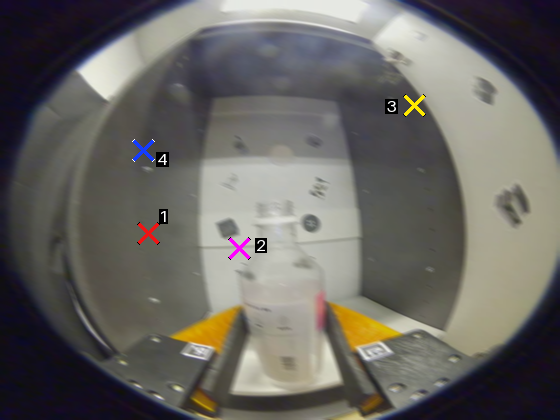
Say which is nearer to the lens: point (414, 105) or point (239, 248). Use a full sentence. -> Out of point (414, 105) and point (239, 248), closest to the camera is point (414, 105).
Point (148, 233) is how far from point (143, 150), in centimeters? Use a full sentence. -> The vector from point (143, 150) to point (148, 233) has a length of 10.9 centimetres.
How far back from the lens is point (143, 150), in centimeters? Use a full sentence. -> Along the camera's viewing axis, point (143, 150) is 16.2 centimetres out.
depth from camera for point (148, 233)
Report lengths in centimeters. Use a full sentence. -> The camera's distance to point (148, 233) comes out to 17.8 centimetres.
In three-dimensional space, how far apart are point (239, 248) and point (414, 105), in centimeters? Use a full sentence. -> Measured point to point, point (239, 248) and point (414, 105) are 45.9 centimetres apart.
